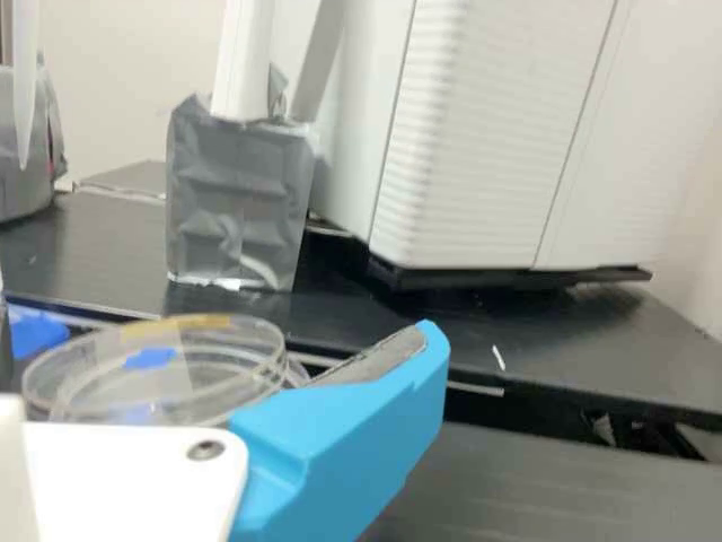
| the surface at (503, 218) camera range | 0.345 metres |
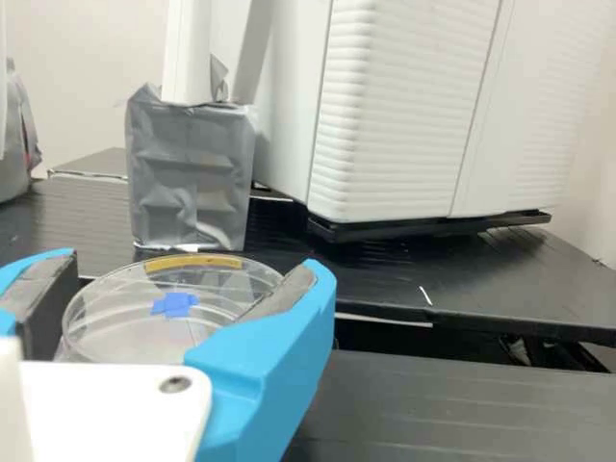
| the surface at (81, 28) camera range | 0.814 metres |
